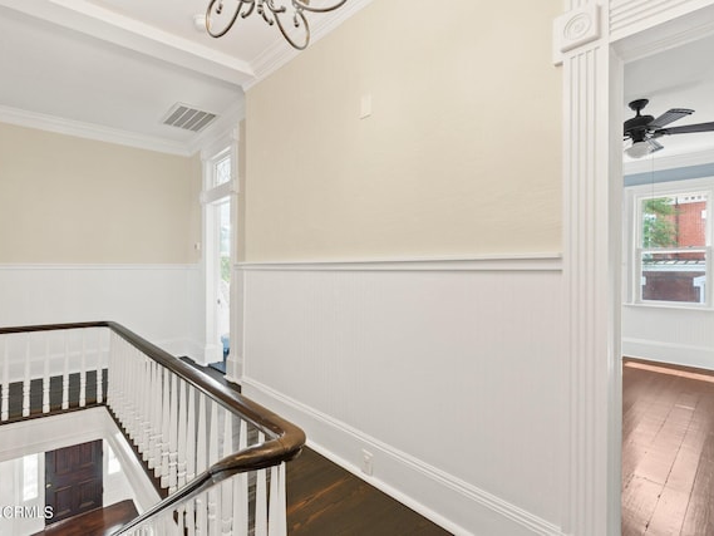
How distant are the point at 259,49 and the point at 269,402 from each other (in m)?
2.95

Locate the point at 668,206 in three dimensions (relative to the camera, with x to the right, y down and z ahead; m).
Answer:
(4.16, -0.82, 5.25)

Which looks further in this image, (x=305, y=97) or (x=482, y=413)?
(x=305, y=97)

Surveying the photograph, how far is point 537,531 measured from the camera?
5.25 ft

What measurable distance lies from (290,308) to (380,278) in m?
1.00

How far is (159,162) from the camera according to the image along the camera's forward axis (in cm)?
529

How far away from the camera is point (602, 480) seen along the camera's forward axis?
56.7 inches

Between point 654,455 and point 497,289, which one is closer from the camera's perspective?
point 497,289

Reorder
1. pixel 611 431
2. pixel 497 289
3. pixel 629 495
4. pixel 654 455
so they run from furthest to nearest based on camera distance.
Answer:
pixel 654 455 → pixel 629 495 → pixel 497 289 → pixel 611 431

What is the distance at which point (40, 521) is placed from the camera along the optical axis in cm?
560

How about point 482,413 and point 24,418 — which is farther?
point 24,418

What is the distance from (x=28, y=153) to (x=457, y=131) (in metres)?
4.98

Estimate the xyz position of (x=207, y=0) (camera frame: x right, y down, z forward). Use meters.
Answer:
(-1.02, -1.82, 2.56)

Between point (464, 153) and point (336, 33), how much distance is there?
1.44 metres

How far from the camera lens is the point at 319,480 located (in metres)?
2.31

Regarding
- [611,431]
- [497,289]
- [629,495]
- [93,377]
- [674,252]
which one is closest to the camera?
[611,431]

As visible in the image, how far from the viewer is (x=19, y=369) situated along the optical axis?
4125 mm

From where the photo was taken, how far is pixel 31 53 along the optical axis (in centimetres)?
304

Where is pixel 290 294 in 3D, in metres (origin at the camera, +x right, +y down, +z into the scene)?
(-0.53, 0.21, 2.99)

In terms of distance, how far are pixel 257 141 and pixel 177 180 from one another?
2638mm

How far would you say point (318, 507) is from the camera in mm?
2052

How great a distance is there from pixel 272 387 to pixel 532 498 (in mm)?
2105

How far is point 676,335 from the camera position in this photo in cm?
521
